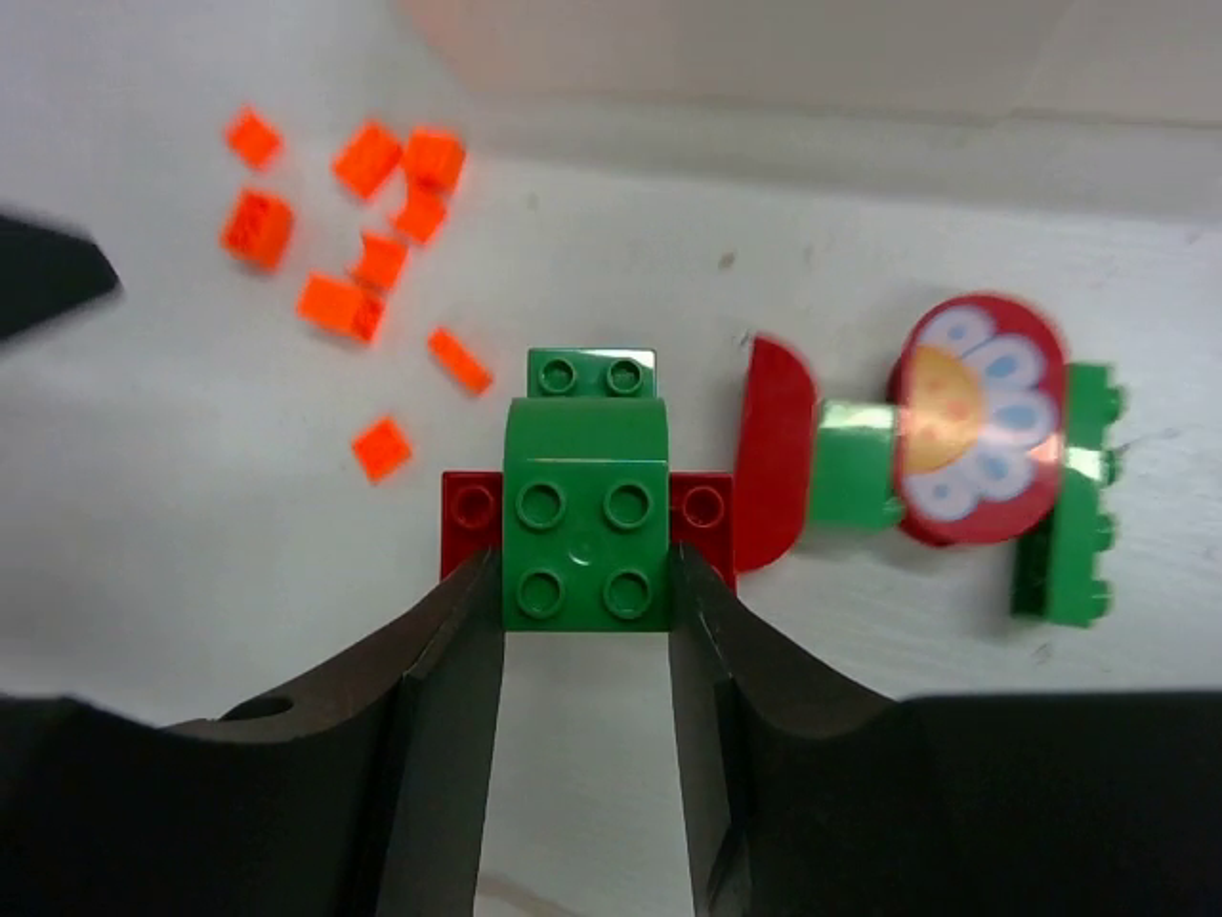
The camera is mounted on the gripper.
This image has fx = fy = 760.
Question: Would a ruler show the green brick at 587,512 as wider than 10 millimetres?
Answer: Yes

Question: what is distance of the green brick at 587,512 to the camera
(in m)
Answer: I'd estimate 0.139 metres.

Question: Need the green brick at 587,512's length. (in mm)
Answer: close to 45 millimetres

